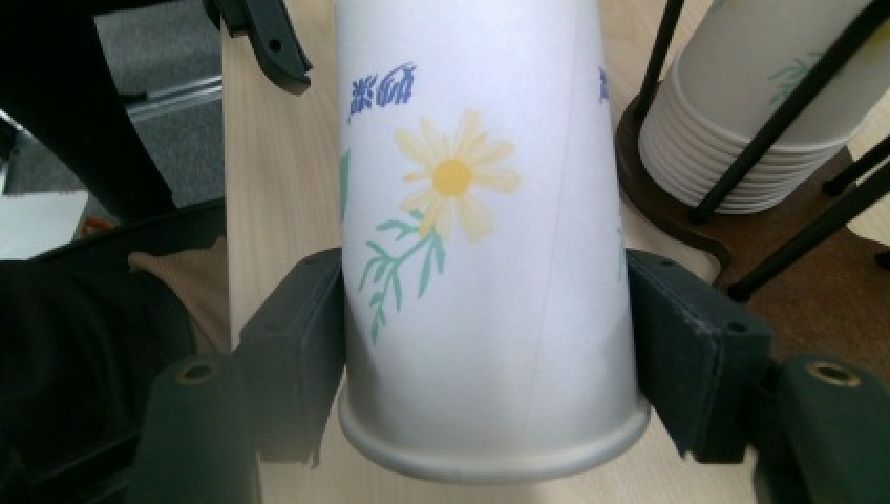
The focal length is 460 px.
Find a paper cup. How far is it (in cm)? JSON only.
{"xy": [492, 395], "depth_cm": 6.1}
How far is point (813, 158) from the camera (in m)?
0.169
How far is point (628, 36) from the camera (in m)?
0.279
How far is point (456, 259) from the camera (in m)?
0.061
